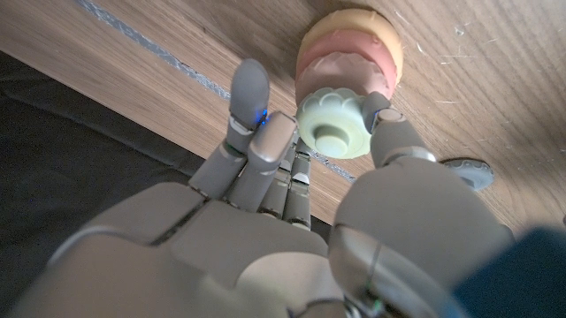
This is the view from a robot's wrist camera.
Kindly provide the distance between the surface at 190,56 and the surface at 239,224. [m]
0.24
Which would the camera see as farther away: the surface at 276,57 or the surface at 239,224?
surface at 276,57
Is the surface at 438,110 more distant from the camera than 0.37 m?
no
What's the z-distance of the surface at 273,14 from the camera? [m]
0.17
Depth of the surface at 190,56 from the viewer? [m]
0.23
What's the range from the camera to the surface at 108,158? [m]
0.39
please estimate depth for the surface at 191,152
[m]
0.47
